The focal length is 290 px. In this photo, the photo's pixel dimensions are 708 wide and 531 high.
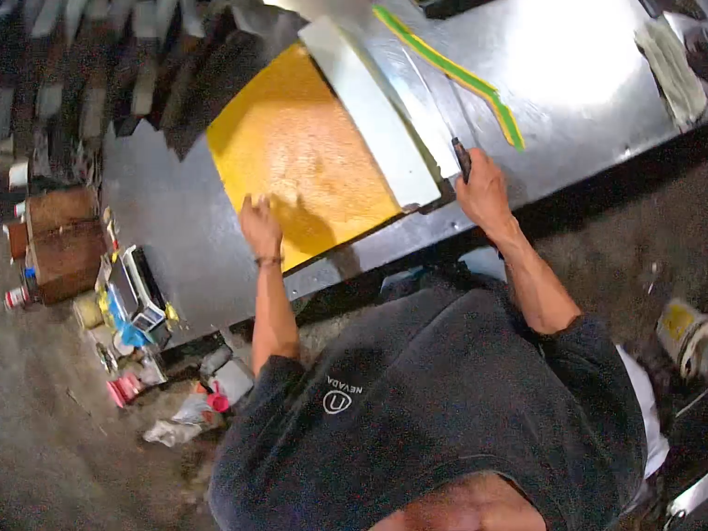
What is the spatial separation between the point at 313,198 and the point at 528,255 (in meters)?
0.395

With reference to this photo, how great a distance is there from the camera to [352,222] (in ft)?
1.735

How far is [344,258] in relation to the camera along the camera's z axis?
59.0 centimetres

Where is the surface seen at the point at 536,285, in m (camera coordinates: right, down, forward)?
(0.243, 0.027, 0.324)

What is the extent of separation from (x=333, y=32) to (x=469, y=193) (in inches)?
16.12

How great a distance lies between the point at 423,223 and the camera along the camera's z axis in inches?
20.27

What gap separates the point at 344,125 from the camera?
485 millimetres

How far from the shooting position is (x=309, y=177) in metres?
0.538

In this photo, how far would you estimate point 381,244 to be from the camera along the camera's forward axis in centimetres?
55.2

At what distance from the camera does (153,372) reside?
51.53 inches

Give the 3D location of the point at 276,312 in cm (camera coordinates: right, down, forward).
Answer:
(-11.8, 7.2, 42.2)

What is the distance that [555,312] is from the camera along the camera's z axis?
315 mm

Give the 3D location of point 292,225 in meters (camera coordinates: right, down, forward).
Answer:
(-0.126, -0.082, 0.576)

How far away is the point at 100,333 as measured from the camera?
158.5cm

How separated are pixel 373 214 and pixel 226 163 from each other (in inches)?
14.86
